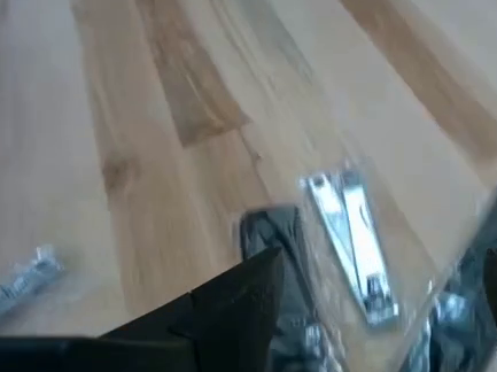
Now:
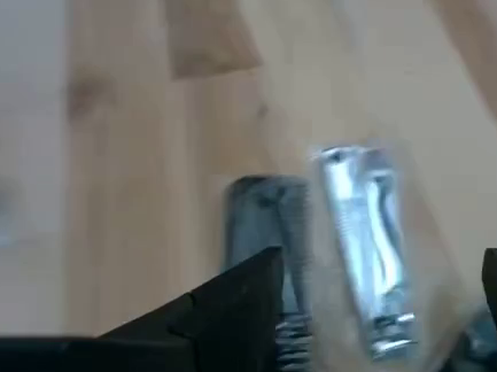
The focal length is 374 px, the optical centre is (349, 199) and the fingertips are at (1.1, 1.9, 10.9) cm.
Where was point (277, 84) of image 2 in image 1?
[263, 134]
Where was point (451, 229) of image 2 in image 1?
[417, 222]
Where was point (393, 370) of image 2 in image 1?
[386, 337]
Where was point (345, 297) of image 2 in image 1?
[341, 286]
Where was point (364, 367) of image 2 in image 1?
[364, 338]
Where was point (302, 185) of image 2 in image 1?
[295, 209]
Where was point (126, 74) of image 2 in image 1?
[146, 149]
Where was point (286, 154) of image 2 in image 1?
[279, 187]
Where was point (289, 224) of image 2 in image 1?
[290, 241]
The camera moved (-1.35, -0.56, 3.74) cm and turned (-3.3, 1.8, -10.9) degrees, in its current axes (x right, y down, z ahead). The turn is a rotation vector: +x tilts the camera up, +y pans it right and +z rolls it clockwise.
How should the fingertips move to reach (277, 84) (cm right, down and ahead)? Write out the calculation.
Same point in image 1: (263, 134)
Lens distortion: small, but there's too little parallax to triangulate reliably
Depth by eye ≈ 16.4 cm
Right of the camera = (x - centre x) × depth / focal length = (277 - 349) × 16.4 / 374 = -3.2 cm
Down from the camera = (y - centre y) × depth / focal length = (84 - 199) × 16.4 / 374 = -5.0 cm
Offset = (right, down, depth) - fingertips = (-3.2, -5.0, 16.4) - (1.1, 1.9, 10.9) = (-4.3, -6.9, 5.5) cm
Between the fingers? no
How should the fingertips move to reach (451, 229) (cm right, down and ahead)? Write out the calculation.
Same point in image 1: (417, 222)
Lens distortion: small
Without the rotation = (417, 222) rotated by (3.3, -1.8, 10.9) degrees = (401, 212)
Shift in x = 401 - 451 = -50 px
Pixels from centre = 401 - 349 = 52 px
Depth = (focal length × move right - pixels from centre × move ahead) / shift = (374 × (-1.35) - 52 × 3.74) / (-50) = (-504.9 - 194.48) / (-50) = -699.38 / (-50) = 14.0 cm
Right of the camera = (x - centre x) × depth / focal length = (451 - 349) × 14.0 / 374 = 3.8 cm
Down from the camera = (y - centre y) × depth / focal length = (229 - 199) × 14.0 / 374 = 1.1 cm
Offset = (right, down, depth) - fingertips = (3.8, 1.1, 14.0) - (1.1, 1.9, 10.9) = (2.7, -0.8, 3.1) cm
Between the fingers? no
